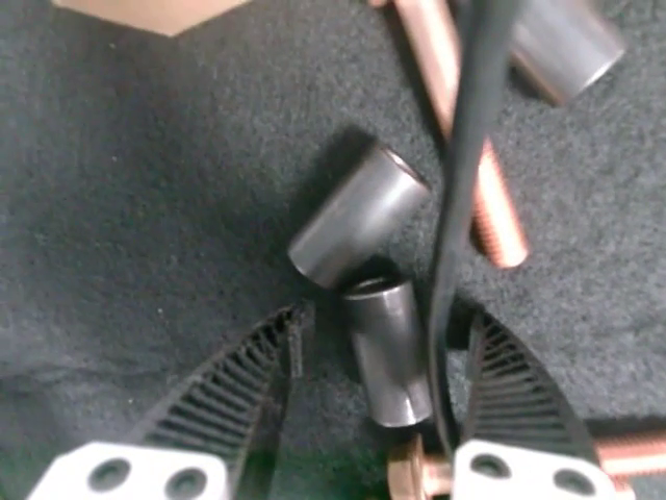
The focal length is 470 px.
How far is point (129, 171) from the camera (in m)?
0.16
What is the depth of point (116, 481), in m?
0.07
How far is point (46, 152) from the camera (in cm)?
16.6
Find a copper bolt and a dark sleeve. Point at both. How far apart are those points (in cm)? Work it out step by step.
Copper bolt: at (435, 63), depth ≈ 11.8 cm
Dark sleeve: at (390, 359), depth ≈ 12.4 cm
Gap across the image ≈ 7.6 cm
Depth gap = 12.4 − 11.8 = 0.6 cm
Total distance = √(gap across the image² + depth gap²) = √(7.6² + 0.6²) = 7.6 cm
